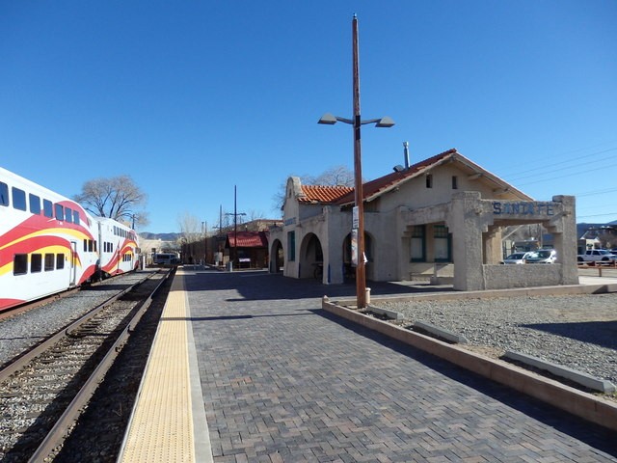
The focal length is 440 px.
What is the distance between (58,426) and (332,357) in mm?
3889

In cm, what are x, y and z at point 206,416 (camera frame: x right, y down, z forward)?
(-108, 196, 464)

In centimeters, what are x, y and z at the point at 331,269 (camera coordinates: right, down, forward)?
(107, 180, 2069)

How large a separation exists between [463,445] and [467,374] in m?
2.37

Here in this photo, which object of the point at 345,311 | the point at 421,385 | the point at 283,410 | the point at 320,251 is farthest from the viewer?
the point at 320,251

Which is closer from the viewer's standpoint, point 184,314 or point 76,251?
point 184,314

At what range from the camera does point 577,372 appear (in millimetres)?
5121

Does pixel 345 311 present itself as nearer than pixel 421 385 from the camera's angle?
No

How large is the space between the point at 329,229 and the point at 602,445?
1699 cm

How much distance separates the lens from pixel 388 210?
22031mm

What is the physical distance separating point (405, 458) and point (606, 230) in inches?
3525

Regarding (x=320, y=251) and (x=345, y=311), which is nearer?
(x=345, y=311)

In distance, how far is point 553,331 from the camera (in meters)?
8.87

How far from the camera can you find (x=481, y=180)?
78.6ft

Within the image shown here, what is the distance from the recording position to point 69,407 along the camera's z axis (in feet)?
16.9

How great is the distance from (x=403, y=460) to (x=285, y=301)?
1123cm

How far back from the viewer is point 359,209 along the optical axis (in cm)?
1205

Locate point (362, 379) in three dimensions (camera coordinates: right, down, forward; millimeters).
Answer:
(714, 1975, 5844)

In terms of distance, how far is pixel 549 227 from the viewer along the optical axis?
1822 cm

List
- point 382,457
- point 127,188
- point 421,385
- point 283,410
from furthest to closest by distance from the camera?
point 127,188 > point 421,385 > point 283,410 > point 382,457

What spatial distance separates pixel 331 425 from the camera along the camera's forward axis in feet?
14.2

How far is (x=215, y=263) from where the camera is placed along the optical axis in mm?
63406

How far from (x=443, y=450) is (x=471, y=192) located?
1432 centimetres
